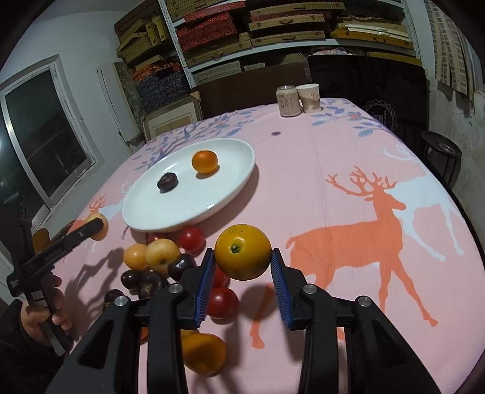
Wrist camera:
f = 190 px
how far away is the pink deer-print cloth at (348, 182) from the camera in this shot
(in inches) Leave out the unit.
9.2
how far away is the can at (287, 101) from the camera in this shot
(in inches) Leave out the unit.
18.1
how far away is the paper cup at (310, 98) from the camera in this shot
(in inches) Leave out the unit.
17.5
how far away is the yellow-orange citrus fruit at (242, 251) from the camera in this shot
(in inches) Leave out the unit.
4.3
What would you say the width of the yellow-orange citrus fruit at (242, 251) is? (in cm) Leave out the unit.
3.6
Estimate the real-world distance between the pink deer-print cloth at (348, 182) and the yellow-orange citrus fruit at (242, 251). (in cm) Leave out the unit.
20.3
